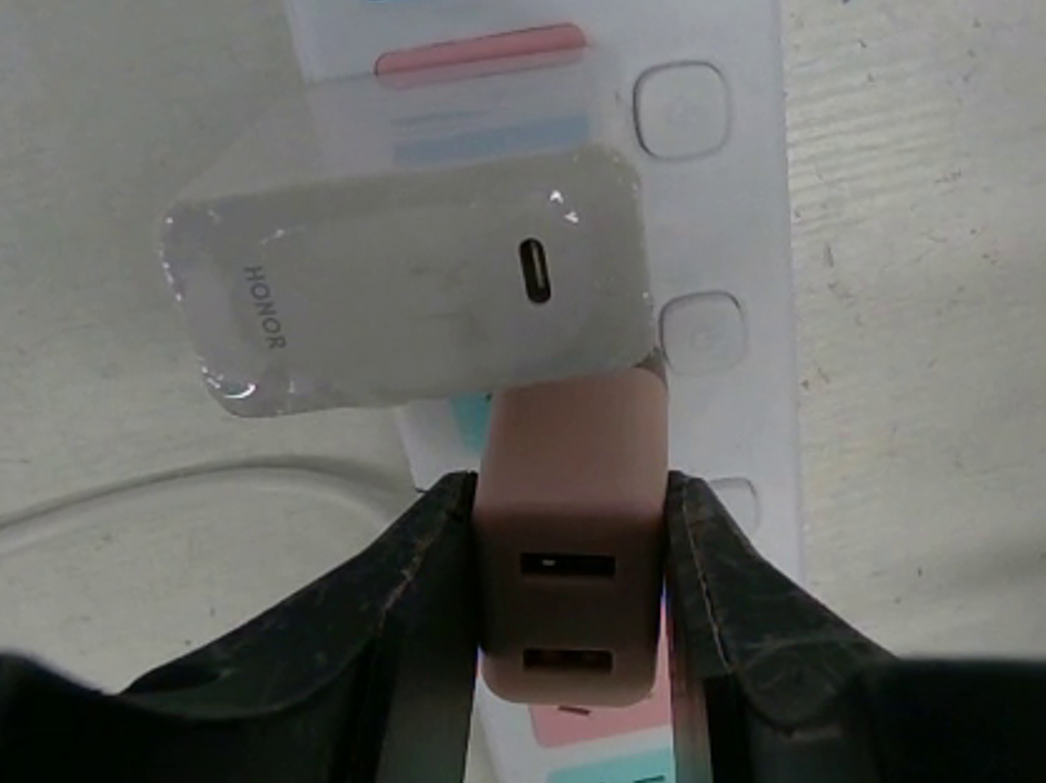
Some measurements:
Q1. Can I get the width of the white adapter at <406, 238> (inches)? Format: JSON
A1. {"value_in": 2.1}

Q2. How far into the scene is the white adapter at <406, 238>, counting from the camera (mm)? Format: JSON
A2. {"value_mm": 110}

